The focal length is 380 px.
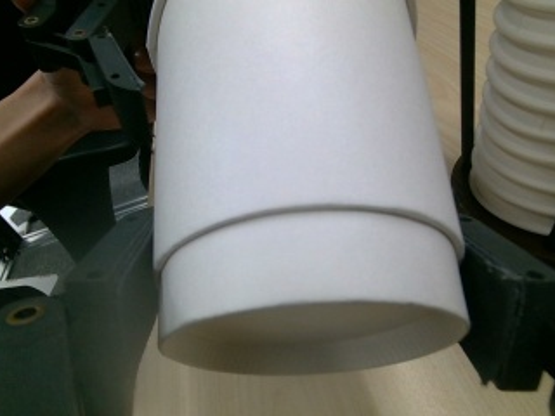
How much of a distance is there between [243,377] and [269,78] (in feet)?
0.497

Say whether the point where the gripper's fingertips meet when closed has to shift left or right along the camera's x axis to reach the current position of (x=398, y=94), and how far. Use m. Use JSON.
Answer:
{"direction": "right", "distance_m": 0.018}

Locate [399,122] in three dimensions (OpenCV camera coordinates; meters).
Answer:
(0.021, -0.015, 0.065)

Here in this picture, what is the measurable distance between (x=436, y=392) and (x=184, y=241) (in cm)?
14.2

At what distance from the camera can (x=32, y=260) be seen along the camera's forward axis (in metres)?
1.234

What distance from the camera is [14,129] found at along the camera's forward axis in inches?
9.62

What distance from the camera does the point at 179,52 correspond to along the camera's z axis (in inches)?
2.88

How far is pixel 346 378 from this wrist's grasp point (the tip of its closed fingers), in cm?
9.1

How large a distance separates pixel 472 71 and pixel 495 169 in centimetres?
5.1

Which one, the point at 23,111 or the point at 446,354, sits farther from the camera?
the point at 23,111

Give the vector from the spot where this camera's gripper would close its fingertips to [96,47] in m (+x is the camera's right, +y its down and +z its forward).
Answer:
(-0.065, -0.061, 0.012)

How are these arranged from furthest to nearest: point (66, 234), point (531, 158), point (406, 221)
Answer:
point (66, 234)
point (531, 158)
point (406, 221)

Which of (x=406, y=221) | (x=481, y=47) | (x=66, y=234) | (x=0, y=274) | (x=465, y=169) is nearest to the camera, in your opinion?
(x=406, y=221)

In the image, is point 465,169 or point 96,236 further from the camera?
point 96,236

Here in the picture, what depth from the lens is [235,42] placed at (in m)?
0.066

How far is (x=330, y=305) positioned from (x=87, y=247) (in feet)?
1.530

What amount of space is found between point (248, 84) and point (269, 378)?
14.8 cm

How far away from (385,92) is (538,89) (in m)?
0.118

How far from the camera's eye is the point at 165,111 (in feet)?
0.243

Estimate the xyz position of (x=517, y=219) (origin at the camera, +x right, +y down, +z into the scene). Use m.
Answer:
(0.116, 0.005, 0.186)

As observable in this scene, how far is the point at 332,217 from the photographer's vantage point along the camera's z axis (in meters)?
0.054

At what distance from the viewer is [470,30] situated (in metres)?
0.179

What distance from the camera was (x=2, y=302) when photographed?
11.43 inches

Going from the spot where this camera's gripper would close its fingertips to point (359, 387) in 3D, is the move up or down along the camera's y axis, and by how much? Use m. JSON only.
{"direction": "down", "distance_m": 0.070}

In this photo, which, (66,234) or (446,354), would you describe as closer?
(446,354)

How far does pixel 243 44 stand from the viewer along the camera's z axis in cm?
6.5

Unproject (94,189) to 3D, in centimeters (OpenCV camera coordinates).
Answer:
(-20.3, -2.0, 40.8)
